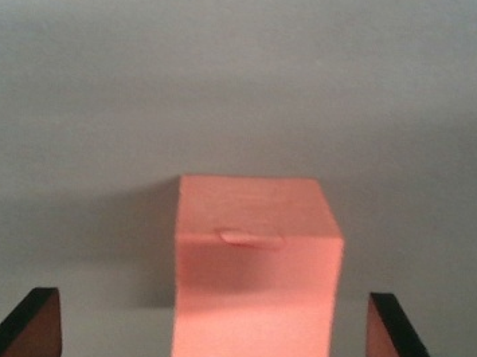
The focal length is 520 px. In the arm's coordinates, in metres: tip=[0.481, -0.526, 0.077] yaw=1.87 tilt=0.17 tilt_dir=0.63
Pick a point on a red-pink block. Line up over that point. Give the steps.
Red-pink block: at (259, 243)
Spot straight below the gripper: (214, 281)
Offset right in the image ~ 0.016 m
Offset up in the image ~ 0.015 m
Image right, in the arm's axes = (cos(yaw), sin(yaw)) = (cos(1.87), sin(1.87)) = (-0.295, 0.956)
Image up, in the arm's axes = (-sin(yaw), cos(yaw)) = (-0.956, -0.295)
Move = offset right * image right + offset up * image up = 0.016 * (-0.295, 0.956) + 0.015 * (-0.956, -0.295) = (-0.019, 0.011) m
Target = tip + move = (0.481, -0.526) + (-0.019, 0.011) = (0.462, -0.515) m
Distance to move = sqrt((-0.019)**2 + 0.011**2) = 0.022 m
Lined up before moving (within 0.02 m)? 0.022 >= 0.02, so no
